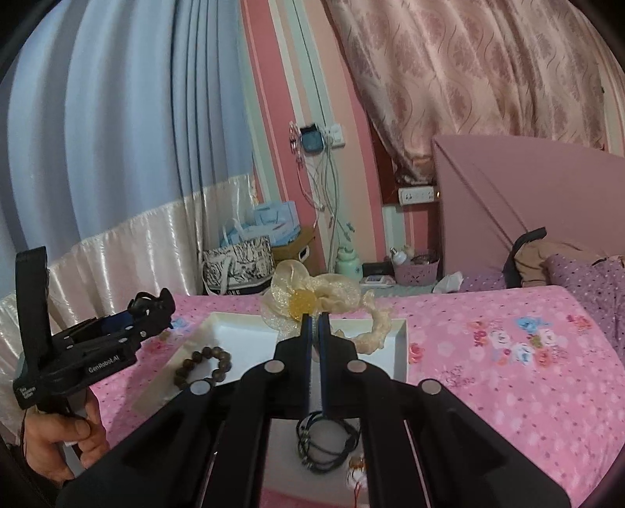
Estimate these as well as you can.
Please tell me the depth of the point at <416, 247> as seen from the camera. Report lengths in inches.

About 38.6 inches

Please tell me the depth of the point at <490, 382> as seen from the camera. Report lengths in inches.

About 7.4 inches

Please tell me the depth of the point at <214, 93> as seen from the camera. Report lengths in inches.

About 28.8 inches

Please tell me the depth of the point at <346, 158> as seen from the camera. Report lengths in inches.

About 35.9 inches

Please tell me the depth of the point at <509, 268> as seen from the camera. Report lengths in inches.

About 27.4 inches

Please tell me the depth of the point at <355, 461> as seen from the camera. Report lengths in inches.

About 6.5 inches

